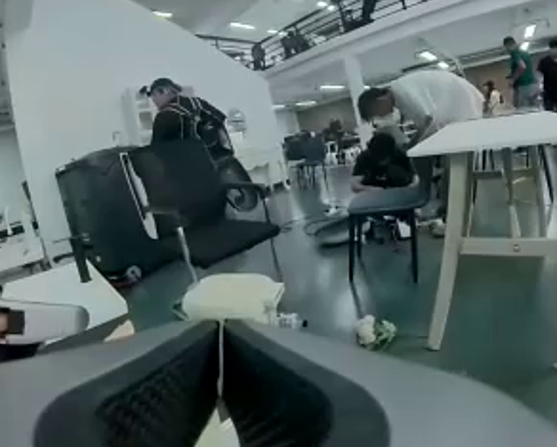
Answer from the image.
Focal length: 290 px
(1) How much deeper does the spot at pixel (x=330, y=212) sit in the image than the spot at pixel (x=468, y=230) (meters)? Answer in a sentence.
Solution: That's about 1.26 m.
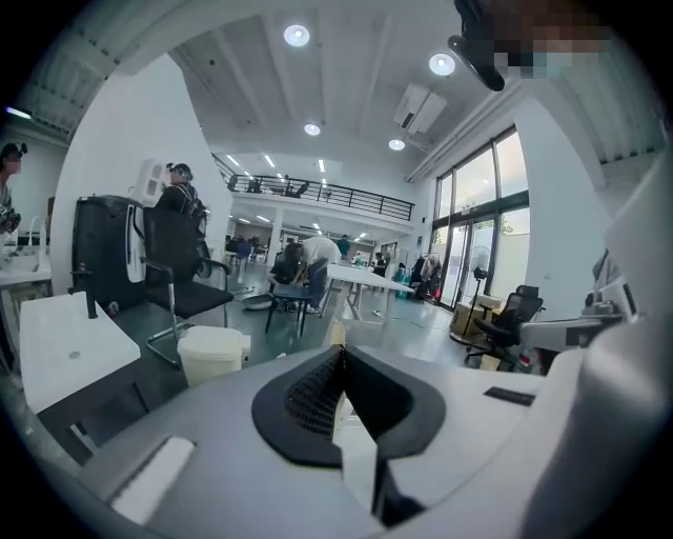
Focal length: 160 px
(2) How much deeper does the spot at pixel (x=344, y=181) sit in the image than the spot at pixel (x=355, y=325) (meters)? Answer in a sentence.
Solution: That's about 4.71 m.
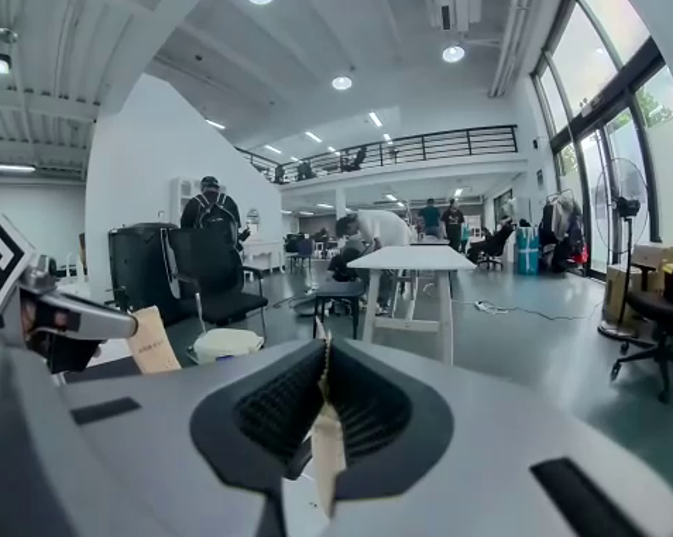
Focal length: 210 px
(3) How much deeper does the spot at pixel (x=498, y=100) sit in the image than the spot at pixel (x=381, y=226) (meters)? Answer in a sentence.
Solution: That's about 1.56 m.
